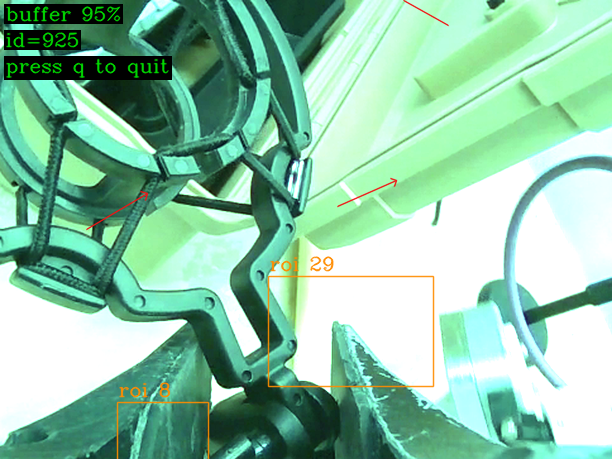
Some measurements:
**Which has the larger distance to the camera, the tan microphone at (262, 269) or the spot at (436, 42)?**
the spot at (436, 42)

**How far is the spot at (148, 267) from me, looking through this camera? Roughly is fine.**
39 centimetres

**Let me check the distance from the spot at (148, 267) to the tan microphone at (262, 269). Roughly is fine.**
29 centimetres

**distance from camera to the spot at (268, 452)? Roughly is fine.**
12 centimetres

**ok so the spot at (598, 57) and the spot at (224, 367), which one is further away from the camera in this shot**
the spot at (598, 57)

